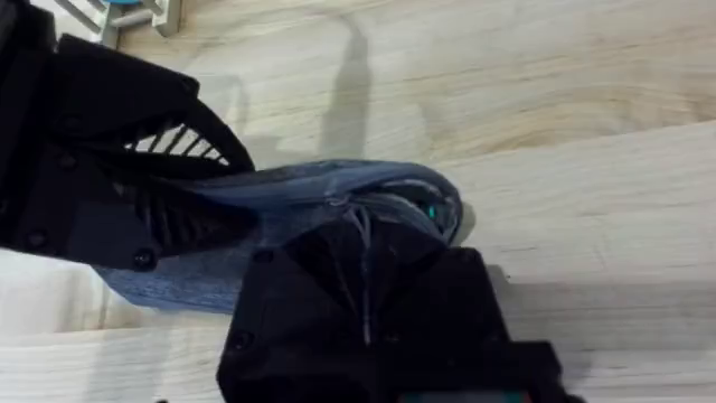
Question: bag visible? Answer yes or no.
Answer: yes

